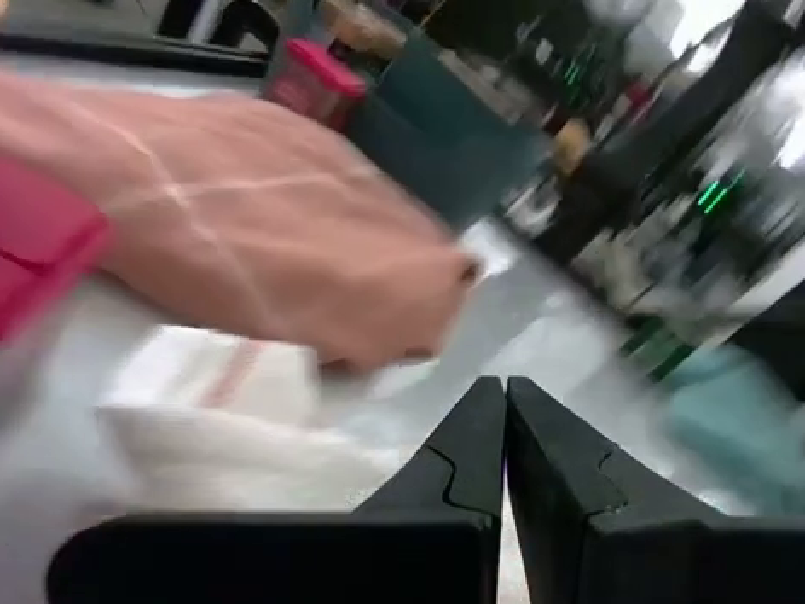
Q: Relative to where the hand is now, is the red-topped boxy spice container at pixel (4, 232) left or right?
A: left
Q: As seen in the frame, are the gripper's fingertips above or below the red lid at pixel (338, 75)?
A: below
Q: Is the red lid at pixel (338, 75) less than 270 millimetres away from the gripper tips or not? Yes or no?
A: no
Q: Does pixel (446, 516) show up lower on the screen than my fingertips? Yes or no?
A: yes
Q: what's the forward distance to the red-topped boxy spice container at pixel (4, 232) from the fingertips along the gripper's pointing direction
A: about 4.2 centimetres
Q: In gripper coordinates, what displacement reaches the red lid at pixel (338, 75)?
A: left: 10.8 centimetres / up: 8.1 centimetres / forward: 38.5 centimetres
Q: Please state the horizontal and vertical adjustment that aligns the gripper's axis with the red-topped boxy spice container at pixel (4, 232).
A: left: 12.8 centimetres / up: 2.6 centimetres
